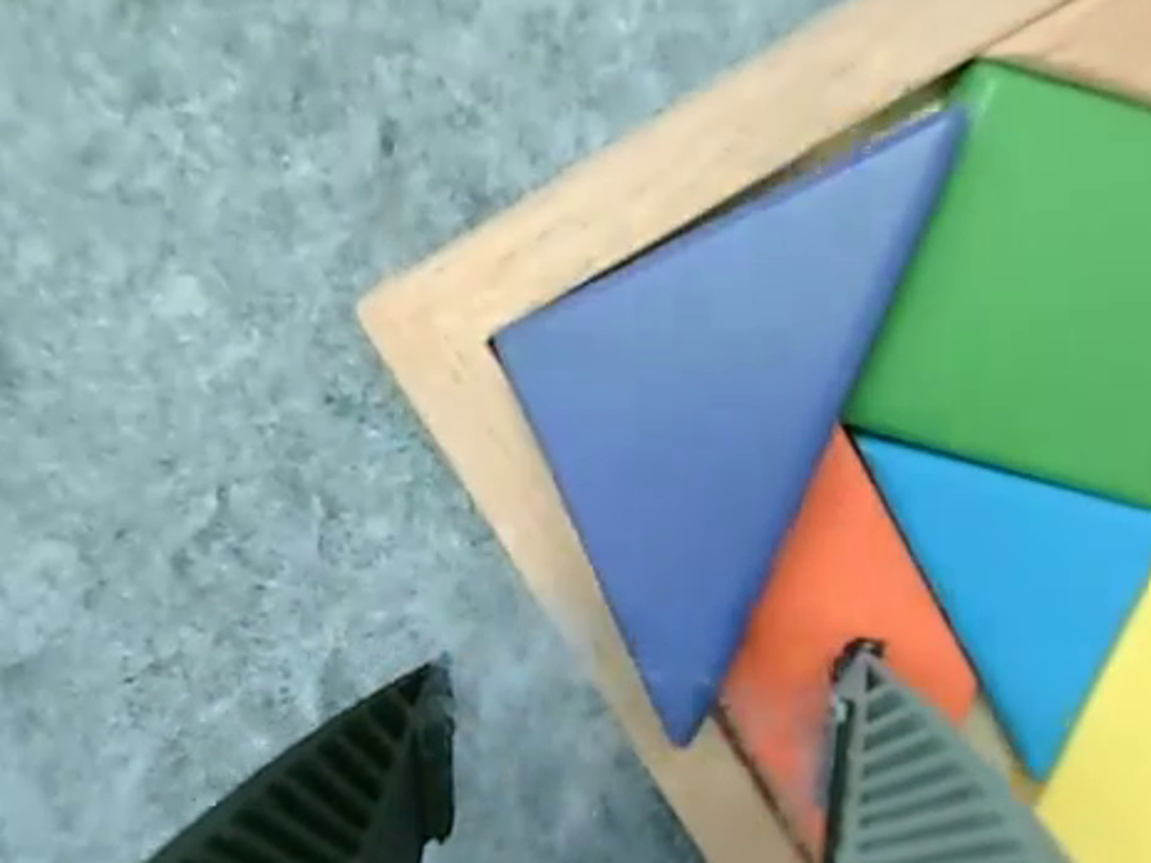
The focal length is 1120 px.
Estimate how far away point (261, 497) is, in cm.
12.8
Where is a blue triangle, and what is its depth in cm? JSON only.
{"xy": [680, 385], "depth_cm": 11.0}
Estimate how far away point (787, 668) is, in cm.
12.4
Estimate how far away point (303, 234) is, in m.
0.12
